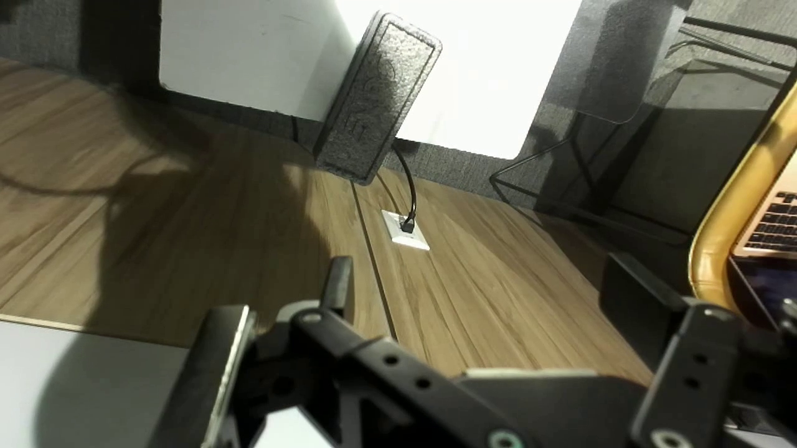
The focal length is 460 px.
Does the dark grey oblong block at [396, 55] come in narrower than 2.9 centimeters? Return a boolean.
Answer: False
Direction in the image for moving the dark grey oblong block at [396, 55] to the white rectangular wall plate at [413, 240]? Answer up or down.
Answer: Down.
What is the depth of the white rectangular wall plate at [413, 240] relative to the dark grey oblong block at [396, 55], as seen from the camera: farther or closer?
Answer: Farther.
